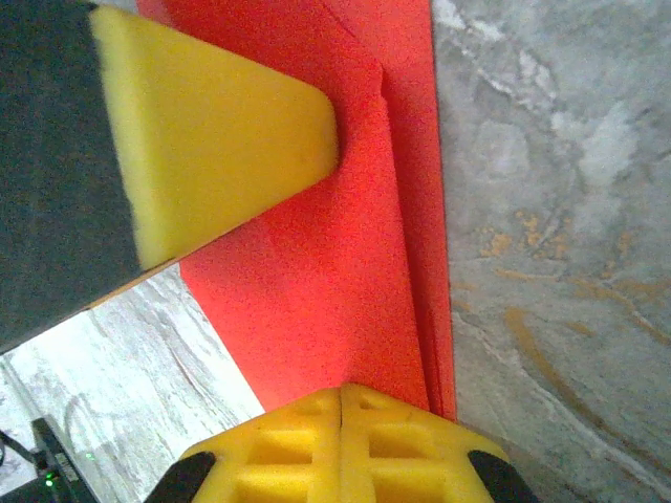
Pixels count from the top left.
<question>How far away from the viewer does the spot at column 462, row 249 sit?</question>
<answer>approximately 7 cm</answer>
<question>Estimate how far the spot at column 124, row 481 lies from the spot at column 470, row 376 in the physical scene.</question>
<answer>approximately 27 cm</answer>
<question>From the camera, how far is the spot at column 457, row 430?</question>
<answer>approximately 7 cm</answer>
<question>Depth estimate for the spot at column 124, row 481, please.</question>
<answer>approximately 25 cm</answer>
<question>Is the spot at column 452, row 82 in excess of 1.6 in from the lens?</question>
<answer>yes</answer>
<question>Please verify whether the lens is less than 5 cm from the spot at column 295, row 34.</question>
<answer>no</answer>
